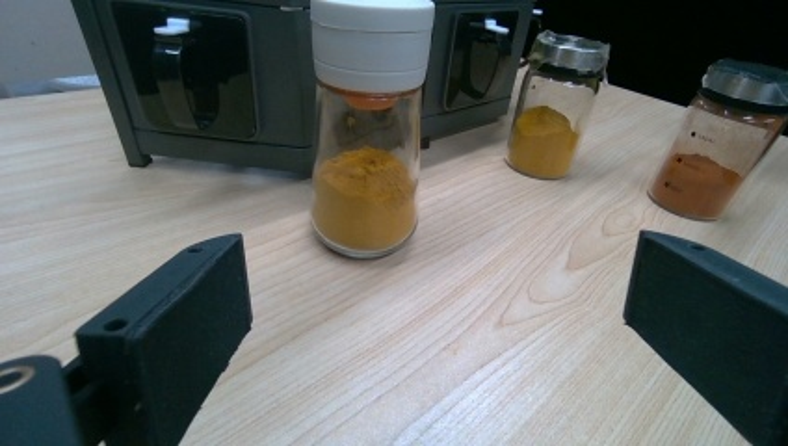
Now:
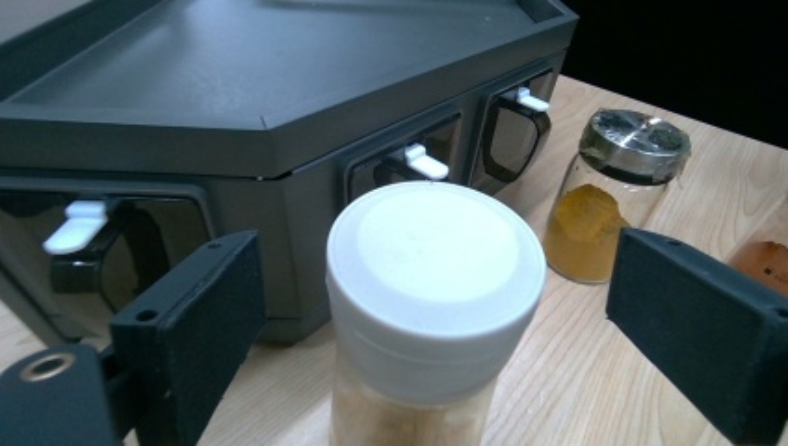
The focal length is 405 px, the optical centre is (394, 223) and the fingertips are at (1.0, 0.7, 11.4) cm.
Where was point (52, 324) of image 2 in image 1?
[136, 138]
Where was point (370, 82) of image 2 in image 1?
out of view
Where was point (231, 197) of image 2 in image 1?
[263, 23]
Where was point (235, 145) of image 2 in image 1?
out of view
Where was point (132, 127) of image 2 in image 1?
out of view
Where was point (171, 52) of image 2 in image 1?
out of view
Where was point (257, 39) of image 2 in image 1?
out of view
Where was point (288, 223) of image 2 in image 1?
[298, 50]
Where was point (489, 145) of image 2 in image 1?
[467, 76]
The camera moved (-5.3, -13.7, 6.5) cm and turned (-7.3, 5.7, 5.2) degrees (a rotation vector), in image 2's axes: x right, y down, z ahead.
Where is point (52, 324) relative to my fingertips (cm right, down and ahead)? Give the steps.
Match in image 1: (136, 138)
Lens distortion: small
With the camera's turn undone = (136, 138) rotated by (7.3, -5.7, -5.2) degrees = (55, 102)
Disparity in y = 102 - 324 = -222 px
Pixels from centre = 102 - 223 = -121 px
Depth = (focal length * move down - pixels from centre * move ahead) / disparity = (405 * (-13.7) - (-121) * 6.5) / (-222) = (-5548.5 - (-786.5)) / (-222) = -4762 / (-222) = 21.5 cm
Right of the camera: about -18.4 cm
Down from the camera: about 5.4 cm
From the fingertips = (right, down, depth) - fingertips = (-18.4, 5.4, 21.5) - (1.0, 0.7, 11.4) = (-19.4, 4.7, 10.1) cm
If I closed now, would that point be between the fingertips? no
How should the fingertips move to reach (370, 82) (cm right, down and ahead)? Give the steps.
Match in image 1: out of view, so can't triangulate
Depth by eye: about 17.4 cm
Right of the camera = (x - centre x) * depth / focal length = (370 - 394) * 17.4 / 405 = -1.0 cm
Down from the camera = (y - centre y) * depth / focal length = (82 - 223) * 17.4 / 405 = -6.1 cm
From the fingertips = (right, down, depth) - fingertips = (-1.0, -6.1, 17.4) - (1.0, 0.7, 11.4) = (-2.0, -6.8, 6.0) cm
If I closed now, would that point be between the fingertips? no
